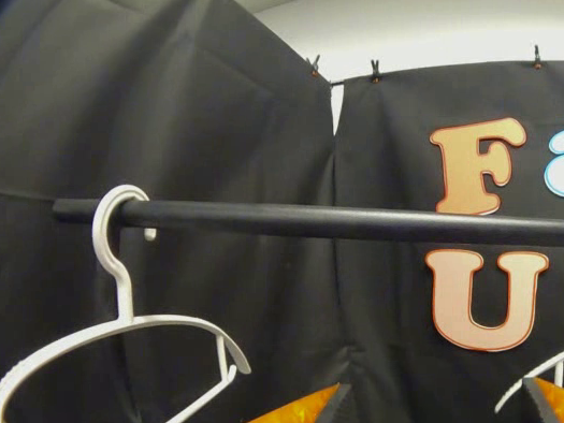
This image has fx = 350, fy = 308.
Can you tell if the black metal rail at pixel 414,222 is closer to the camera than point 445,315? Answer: yes
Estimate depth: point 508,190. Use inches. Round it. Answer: 32 in
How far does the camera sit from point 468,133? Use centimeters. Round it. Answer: 96 cm
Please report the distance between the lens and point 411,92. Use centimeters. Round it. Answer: 117 cm
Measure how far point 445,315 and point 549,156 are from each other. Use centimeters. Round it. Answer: 64 cm
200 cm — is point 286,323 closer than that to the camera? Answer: yes
